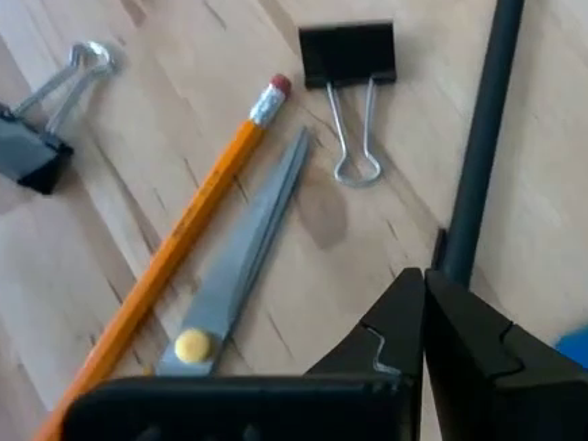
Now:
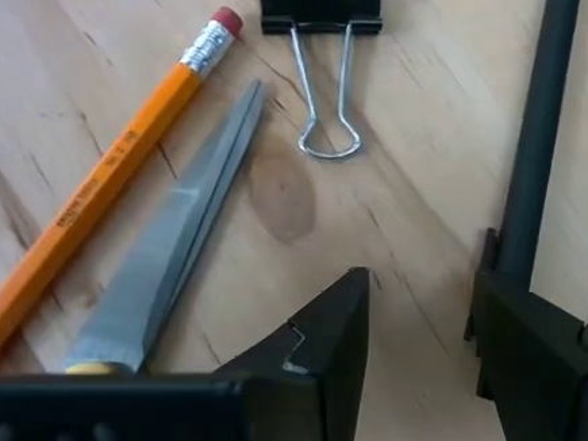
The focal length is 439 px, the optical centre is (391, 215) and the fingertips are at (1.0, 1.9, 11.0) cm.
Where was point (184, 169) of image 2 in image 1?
[252, 195]
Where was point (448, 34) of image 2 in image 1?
[452, 76]
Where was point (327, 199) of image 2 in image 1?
[356, 214]
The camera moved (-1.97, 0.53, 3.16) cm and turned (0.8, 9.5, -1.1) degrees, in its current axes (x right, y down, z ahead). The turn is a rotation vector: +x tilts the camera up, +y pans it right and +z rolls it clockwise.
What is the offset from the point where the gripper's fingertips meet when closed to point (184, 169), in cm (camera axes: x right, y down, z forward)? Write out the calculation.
Same point in image 1: (252, 195)
Lens distortion: small
Corrected for the turn = (252, 195) rotated by (-0.8, -9.5, 1.1) degrees = (167, 196)
Disparity in y = 196 - 169 = 27 px
Pixels from centre = 196 - 215 = -19 px
Depth = (focal length · move down - pixels from centre · move ahead) / disparity = (439 · 0.53 - (-19) · 3.16) / 27 = (232.67 - (-60.04)) / 27 = 292.71 / 27 = 10.8 cm
Right of the camera = (x - centre x) · depth / focal length = (184 - 391) · 10.8 / 439 = -5.1 cm
Down from the camera = (y - centre y) · depth / focal length = (169 - 215) · 10.8 / 439 = -1.1 cm
From the fingertips = (right, down, depth) - fingertips = (-5.1, -1.1, 10.8) - (1.0, 1.9, 11.0) = (-6.1, -3.0, -0.2) cm
Would closing now pinch that exact spot? no
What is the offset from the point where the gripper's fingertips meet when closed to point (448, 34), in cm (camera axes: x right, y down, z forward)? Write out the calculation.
Same point in image 1: (452, 76)
Lens distortion: small
Corrected for the turn = (452, 76) rotated by (-0.8, -9.5, 1.1) degrees = (381, 85)
Disparity in x = 381 - 448 = -67 px
Pixels from centre = 381 - 391 = -10 px
Depth = (focal length · move right - pixels from centre · move ahead) / disparity = (439 · (-1.97) - (-10) · 3.16) / (-67) = (-864.83 - (-31.6)) / (-67) = -833.23 / (-67) = 12.4 cm
Right of the camera = (x - centre x) · depth / focal length = (448 - 391) · 12.4 / 439 = 1.6 cm
Down from the camera = (y - centre y) · depth / focal length = (34 - 215) · 12.4 / 439 = -5.1 cm
From the fingertips = (right, down, depth) - fingertips = (1.6, -5.1, 12.4) - (1.0, 1.9, 11.0) = (0.6, -7.0, 1.4) cm
Would closing now pinch that exact spot? no
